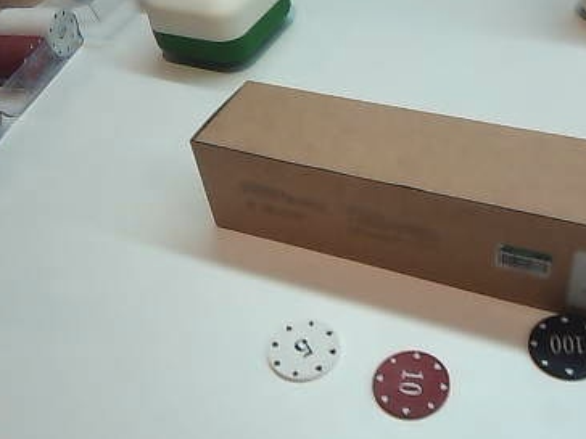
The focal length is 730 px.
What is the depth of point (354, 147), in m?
0.395
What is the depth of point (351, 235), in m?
0.412
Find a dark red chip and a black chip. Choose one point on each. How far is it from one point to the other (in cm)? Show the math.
Dark red chip: pixel (412, 378), depth ≈ 36.6 cm
Black chip: pixel (565, 344), depth ≈ 37.0 cm
Difference in the image plane ≈ 7.9 cm
Depth difference = 37.0 − 36.6 = 0.4 cm
Total distance = √(difference in the image plane² + depth difference²) = √(7.9² + 0.4²) = 7.9 cm
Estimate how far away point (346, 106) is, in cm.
42.2
